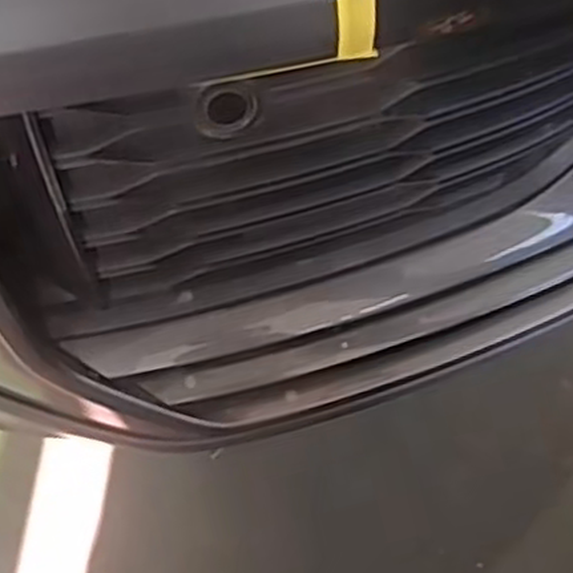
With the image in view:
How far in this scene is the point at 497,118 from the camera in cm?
39.1

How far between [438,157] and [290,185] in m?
0.07

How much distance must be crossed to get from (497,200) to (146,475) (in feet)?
1.94

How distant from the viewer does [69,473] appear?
0.89 metres

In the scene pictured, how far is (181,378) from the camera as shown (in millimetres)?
423

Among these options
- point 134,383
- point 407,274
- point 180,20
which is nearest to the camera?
point 180,20

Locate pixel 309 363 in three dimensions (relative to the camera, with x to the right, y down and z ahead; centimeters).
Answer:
(1.2, 4.0, 43.5)

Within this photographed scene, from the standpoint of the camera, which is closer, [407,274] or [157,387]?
[157,387]

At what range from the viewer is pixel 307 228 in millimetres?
403

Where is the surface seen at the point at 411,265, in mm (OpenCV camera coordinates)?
(108, -18, 731)

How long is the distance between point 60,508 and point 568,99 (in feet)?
2.21

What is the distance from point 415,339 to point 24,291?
0.650 feet

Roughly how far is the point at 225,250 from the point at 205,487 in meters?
0.59

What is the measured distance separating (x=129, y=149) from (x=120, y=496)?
63.5cm

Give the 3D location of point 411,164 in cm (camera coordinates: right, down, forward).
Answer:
(5.7, -5.5, 39.0)

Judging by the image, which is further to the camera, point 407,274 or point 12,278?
point 407,274

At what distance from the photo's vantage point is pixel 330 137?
357 millimetres

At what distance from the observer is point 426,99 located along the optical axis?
0.36 metres

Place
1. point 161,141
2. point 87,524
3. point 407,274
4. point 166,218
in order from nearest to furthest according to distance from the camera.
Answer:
point 161,141 → point 166,218 → point 407,274 → point 87,524

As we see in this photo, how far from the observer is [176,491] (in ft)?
3.05

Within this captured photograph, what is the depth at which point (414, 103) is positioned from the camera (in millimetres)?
356

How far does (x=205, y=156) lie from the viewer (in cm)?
33.7

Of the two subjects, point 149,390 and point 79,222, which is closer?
point 79,222
